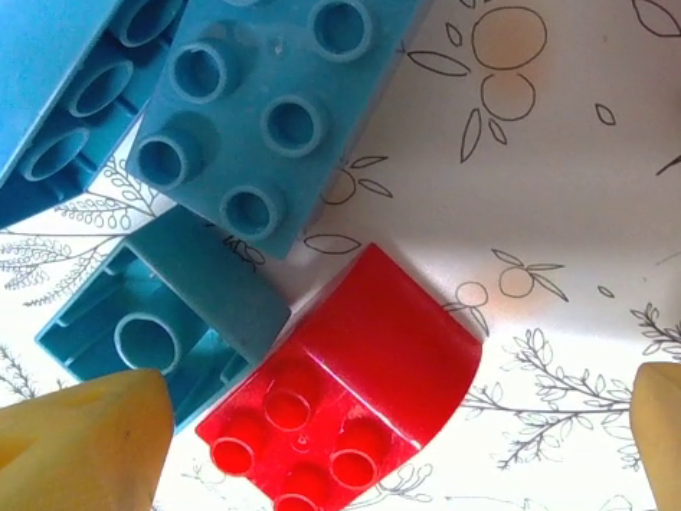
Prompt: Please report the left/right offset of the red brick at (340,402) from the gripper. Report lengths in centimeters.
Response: Left 1.1 centimeters

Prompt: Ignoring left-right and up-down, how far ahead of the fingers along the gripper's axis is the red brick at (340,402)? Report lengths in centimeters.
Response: 0.6 centimeters

